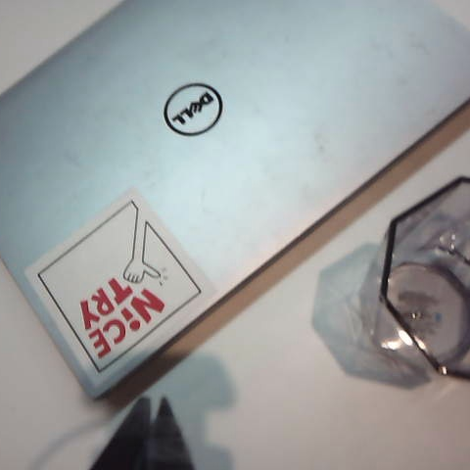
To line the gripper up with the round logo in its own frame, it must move 0.4 in up.
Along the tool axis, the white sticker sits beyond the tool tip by 6.4 in.
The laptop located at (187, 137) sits 8.8 in from the gripper's fingertips.
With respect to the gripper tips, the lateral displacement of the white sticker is 1.5 in left.
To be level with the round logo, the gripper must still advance 9.4 in.
